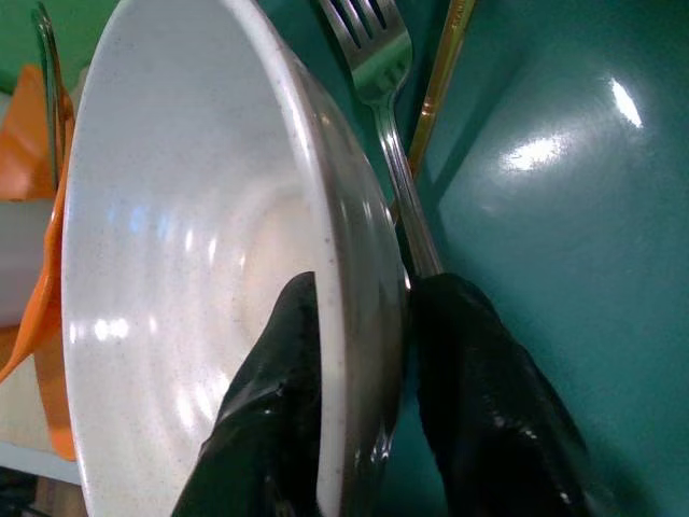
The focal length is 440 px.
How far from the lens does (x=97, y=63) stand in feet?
0.408

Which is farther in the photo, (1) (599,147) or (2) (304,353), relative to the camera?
(1) (599,147)

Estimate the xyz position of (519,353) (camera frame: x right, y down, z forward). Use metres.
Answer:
(0.027, 0.015, 0.067)

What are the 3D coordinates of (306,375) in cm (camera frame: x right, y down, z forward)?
(-0.6, 1.8, 6.5)

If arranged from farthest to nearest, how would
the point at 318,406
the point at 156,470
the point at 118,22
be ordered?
the point at 156,470 > the point at 118,22 > the point at 318,406

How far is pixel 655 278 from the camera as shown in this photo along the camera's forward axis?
0.100m

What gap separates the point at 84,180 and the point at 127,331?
0.058 meters

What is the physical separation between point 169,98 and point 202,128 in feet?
0.041

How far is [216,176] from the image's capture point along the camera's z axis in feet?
0.487

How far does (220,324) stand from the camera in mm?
163

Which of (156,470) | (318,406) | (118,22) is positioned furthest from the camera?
(156,470)

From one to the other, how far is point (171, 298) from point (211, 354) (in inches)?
1.03

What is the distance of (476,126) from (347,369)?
0.093 m

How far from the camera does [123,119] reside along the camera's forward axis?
140 mm

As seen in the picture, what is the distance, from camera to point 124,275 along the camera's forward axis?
0.166 metres

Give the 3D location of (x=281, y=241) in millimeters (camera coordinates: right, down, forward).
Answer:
(-21, -4, 145)

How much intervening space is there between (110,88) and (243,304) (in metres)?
0.080

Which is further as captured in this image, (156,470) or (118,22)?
(156,470)

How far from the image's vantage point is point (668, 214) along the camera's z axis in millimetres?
100

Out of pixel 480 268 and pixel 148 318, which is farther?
pixel 148 318

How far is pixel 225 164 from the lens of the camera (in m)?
0.144

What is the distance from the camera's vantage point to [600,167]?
4.28 inches
